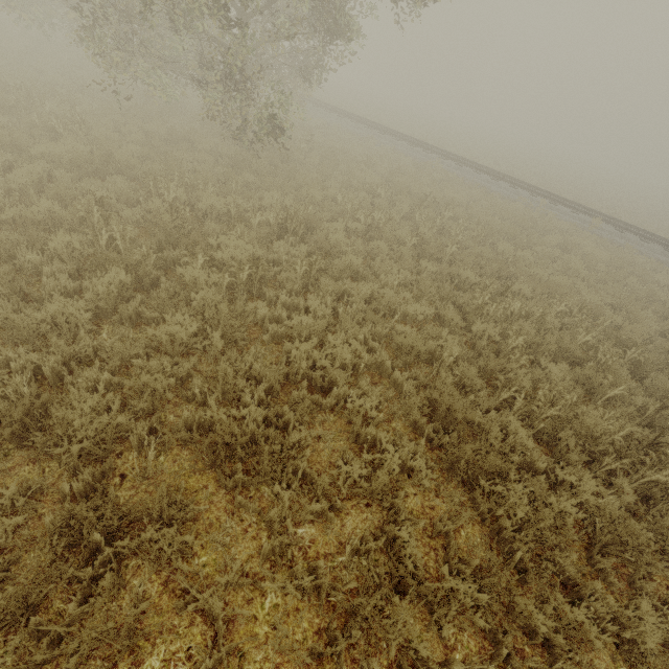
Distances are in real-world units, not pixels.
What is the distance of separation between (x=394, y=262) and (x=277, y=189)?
4.38 metres

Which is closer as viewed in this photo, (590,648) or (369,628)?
(369,628)

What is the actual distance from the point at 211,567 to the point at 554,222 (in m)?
18.2

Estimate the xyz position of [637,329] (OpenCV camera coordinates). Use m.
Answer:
(7.24, -0.11, 8.01)

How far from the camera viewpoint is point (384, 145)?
765 inches

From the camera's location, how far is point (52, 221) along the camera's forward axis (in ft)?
19.9

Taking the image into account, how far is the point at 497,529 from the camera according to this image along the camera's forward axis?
12.7 ft

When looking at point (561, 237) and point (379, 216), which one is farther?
point (561, 237)

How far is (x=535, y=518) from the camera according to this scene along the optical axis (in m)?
3.71

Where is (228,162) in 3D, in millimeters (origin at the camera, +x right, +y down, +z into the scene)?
(-3375, -5470, 10641)

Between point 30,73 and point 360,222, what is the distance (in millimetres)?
12974

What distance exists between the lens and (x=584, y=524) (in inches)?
161

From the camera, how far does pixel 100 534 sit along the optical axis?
2809mm

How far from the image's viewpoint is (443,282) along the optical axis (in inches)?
324

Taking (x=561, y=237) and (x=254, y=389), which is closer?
(x=254, y=389)

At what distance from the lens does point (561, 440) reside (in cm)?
482

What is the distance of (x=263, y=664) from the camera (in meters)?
2.68

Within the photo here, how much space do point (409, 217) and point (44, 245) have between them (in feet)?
31.3

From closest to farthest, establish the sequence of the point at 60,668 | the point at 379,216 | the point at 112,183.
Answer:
the point at 60,668, the point at 112,183, the point at 379,216

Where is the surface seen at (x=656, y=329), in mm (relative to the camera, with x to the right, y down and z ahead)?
(8857, -129, 9188)

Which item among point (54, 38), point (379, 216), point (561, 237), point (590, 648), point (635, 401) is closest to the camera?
point (590, 648)
